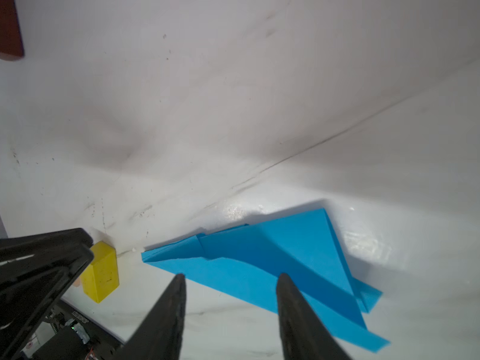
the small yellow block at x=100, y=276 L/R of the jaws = left
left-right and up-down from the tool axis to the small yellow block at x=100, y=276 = left: 6.1 inches, down: 5.1 inches
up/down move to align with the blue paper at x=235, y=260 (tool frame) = down: 1.4 inches
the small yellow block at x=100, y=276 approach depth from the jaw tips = 4.1 inches
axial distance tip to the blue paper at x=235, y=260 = 1.7 inches
